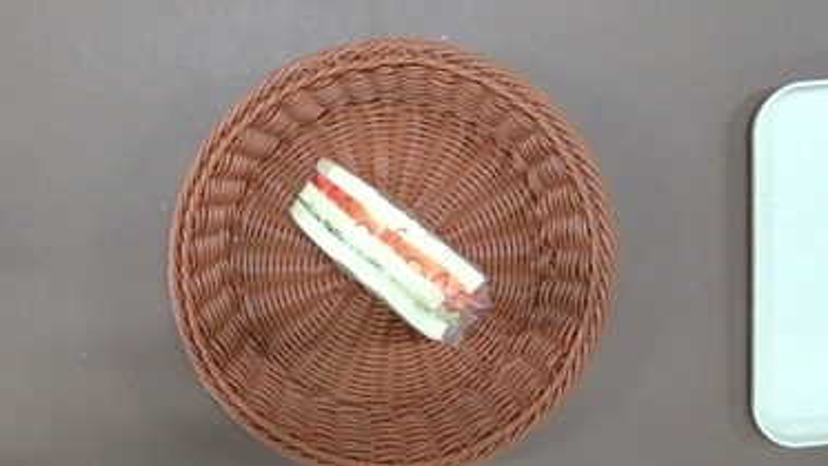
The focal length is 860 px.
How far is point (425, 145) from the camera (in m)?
0.60
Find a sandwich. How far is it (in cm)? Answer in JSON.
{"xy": [389, 254], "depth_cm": 52.0}
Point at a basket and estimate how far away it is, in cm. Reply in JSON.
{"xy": [254, 333], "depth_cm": 61.3}
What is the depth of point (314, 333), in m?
0.62
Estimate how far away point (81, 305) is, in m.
0.62
